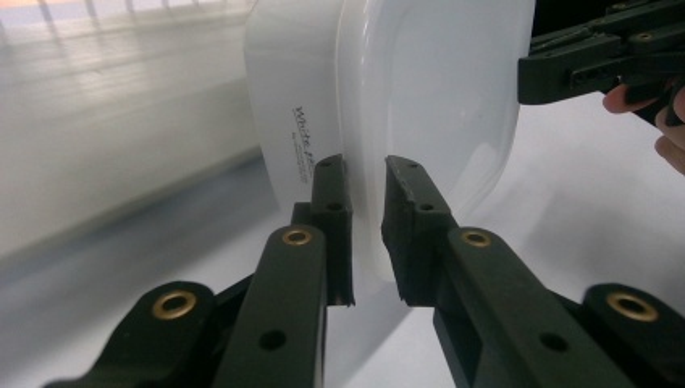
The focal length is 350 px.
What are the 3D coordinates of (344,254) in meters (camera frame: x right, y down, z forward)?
(0.001, 0.014, 0.084)

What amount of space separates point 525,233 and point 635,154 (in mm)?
235

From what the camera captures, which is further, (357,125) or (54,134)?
(54,134)

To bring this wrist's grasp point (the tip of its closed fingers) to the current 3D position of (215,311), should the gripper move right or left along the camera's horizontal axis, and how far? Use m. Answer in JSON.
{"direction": "left", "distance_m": 0.032}

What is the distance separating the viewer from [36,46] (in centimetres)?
21.3

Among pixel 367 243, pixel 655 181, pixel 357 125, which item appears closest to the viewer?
pixel 357 125

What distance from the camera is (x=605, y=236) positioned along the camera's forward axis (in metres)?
0.28

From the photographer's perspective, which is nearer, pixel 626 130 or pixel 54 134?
pixel 54 134

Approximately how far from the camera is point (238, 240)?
19.0 centimetres

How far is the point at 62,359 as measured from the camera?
13.9cm

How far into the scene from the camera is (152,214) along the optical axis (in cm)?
18.5

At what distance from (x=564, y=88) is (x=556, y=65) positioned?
1.2 centimetres

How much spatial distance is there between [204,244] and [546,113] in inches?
14.49

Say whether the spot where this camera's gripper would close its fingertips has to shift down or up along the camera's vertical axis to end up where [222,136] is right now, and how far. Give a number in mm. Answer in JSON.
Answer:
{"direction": "up", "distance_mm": 37}

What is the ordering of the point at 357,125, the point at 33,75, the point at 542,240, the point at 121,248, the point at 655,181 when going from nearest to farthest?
the point at 357,125, the point at 121,248, the point at 33,75, the point at 542,240, the point at 655,181

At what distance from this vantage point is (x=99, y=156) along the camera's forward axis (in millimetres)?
180

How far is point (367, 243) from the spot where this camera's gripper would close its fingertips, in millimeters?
21

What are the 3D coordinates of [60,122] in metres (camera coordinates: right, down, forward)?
(-0.151, -0.039, 0.186)

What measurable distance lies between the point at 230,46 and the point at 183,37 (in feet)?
0.11

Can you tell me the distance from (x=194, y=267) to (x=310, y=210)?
0.386ft

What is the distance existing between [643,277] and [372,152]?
282 millimetres

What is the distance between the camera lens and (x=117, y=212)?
0.551ft

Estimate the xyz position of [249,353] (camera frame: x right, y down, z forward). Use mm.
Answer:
(-13, 22, 49)

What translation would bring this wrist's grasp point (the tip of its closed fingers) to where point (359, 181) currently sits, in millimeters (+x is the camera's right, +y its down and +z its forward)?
(-4, -6, 4)

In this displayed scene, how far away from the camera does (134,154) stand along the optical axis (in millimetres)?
186

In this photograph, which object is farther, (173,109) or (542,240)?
(542,240)

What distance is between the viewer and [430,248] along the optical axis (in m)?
0.08
